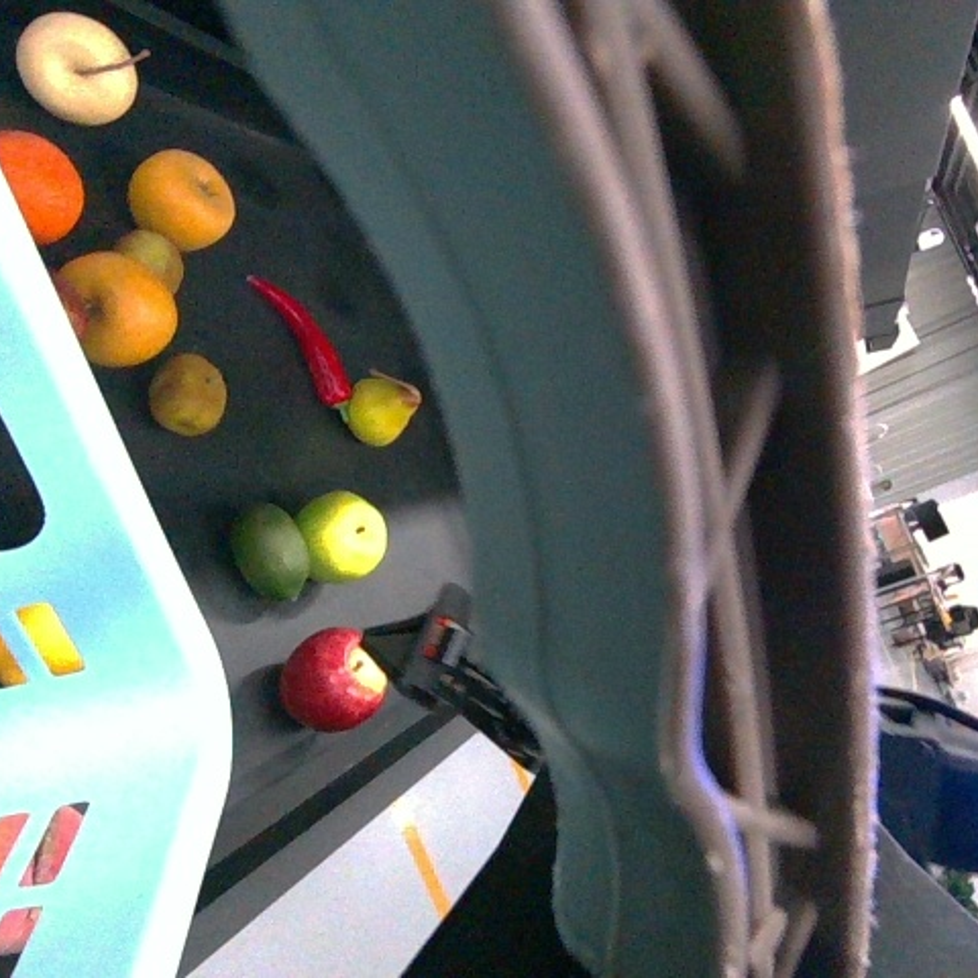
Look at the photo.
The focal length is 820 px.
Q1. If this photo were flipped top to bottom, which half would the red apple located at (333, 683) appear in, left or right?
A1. left

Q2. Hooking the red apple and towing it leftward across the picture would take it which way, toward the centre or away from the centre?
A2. away from the centre

